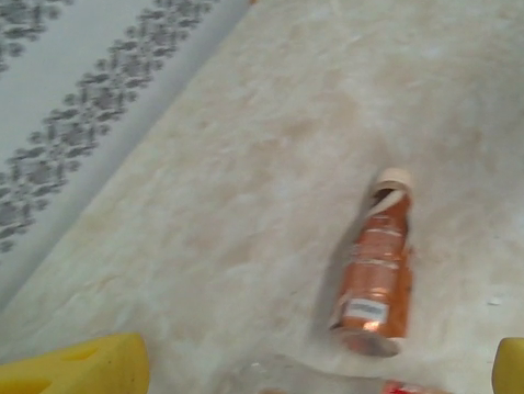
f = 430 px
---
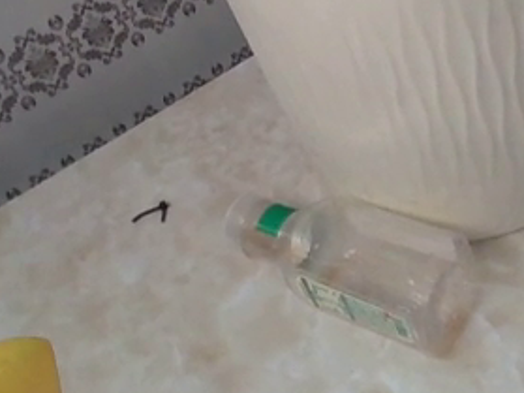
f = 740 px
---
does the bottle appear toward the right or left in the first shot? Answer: right
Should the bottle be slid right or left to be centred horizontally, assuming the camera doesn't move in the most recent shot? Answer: left
